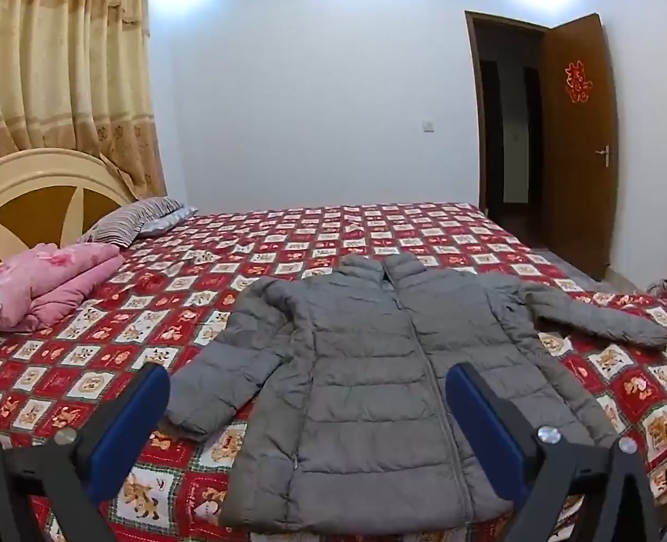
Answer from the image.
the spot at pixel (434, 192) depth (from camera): 256.0 cm
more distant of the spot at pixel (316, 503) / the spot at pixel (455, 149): The spot at pixel (455, 149)
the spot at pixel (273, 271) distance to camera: 93.3 cm
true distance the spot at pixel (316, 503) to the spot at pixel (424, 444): 14.8 cm
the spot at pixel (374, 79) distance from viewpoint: 225.5 cm
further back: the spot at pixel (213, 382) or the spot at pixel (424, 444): The spot at pixel (213, 382)
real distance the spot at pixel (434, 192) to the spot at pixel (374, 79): 101.9 cm
